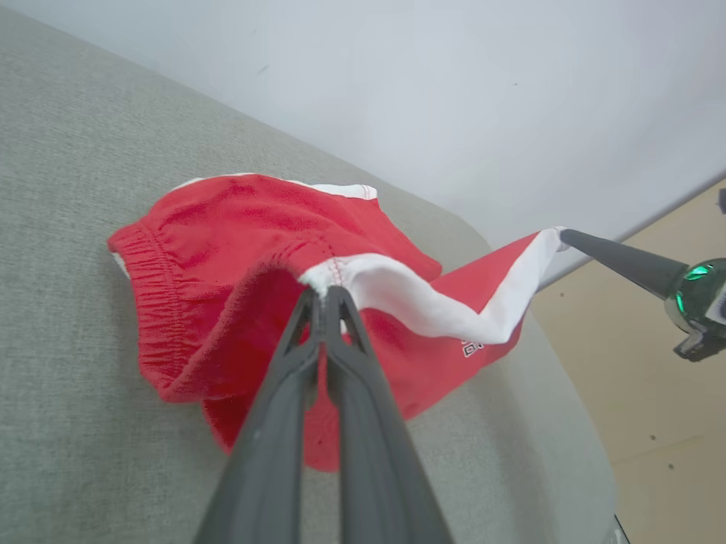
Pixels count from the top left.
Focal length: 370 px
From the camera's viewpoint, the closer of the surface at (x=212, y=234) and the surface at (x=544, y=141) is the surface at (x=212, y=234).
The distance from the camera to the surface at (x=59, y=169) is 187 mm.
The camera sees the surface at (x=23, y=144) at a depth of 180 mm.
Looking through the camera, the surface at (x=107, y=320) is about 162 mm away.
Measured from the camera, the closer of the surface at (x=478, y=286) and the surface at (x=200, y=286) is the surface at (x=200, y=286).
